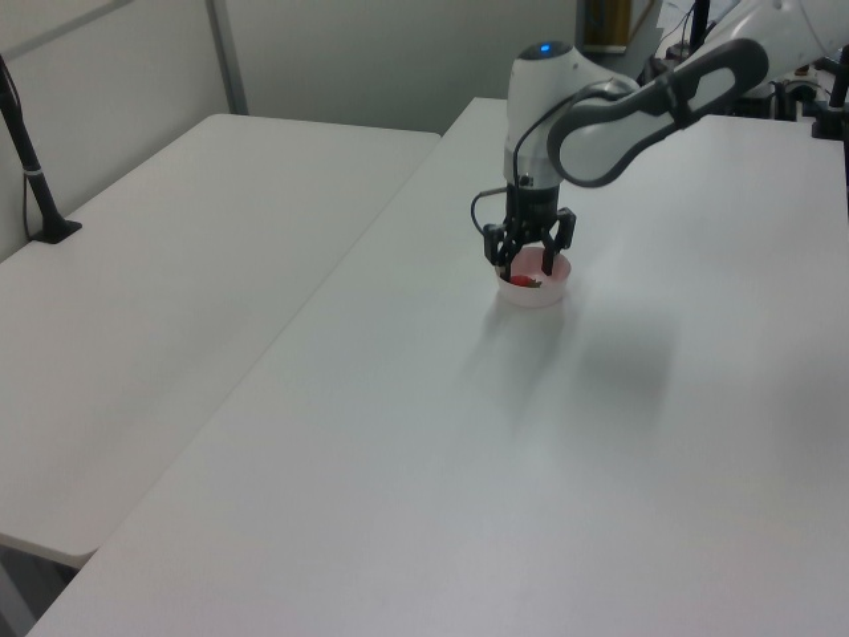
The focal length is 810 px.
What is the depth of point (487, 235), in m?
1.171
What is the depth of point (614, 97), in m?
0.977
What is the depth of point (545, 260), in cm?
123.8
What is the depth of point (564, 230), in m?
1.204
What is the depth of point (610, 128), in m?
0.931
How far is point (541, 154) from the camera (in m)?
1.067
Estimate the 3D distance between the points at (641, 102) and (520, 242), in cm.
31.2
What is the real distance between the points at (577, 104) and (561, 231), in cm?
26.7
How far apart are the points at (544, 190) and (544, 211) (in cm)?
3.0
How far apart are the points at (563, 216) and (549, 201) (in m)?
0.075
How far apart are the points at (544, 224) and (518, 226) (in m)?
0.041
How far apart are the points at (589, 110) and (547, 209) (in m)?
0.211
